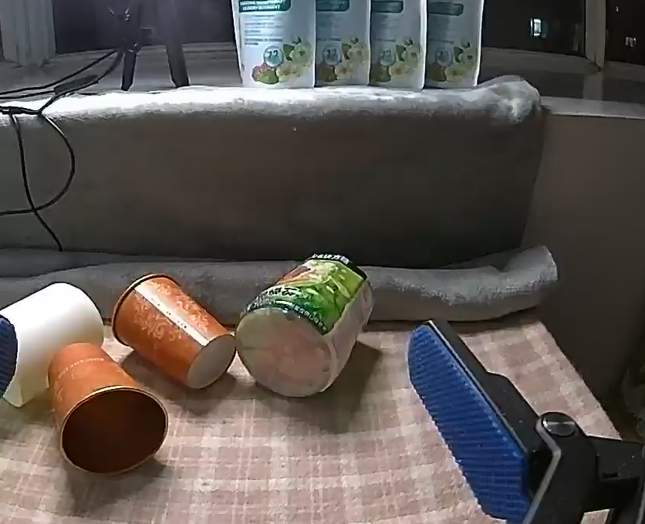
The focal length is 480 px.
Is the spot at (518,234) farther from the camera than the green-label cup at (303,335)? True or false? True
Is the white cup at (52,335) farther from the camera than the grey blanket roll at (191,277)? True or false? False
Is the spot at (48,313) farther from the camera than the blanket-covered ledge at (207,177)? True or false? False
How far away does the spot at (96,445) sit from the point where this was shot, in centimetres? Around 28 centimetres
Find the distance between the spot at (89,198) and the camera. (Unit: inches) Around 16 inches
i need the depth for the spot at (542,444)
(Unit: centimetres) Around 7 centimetres
